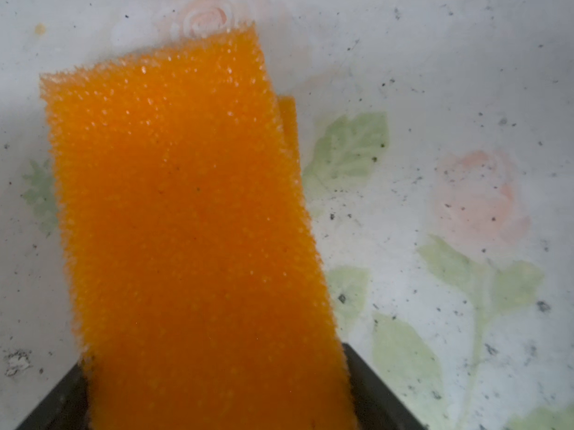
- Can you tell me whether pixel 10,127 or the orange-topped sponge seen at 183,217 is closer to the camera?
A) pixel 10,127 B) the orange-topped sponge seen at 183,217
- B
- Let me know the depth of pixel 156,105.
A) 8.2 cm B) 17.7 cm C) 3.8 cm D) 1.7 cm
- A
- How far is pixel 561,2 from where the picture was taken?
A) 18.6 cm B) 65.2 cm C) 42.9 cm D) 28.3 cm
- A
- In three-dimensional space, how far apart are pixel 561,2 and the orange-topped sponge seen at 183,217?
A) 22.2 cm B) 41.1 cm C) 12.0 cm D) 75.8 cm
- A
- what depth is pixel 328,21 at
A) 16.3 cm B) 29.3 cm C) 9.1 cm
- A
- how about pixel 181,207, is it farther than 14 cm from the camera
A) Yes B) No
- B
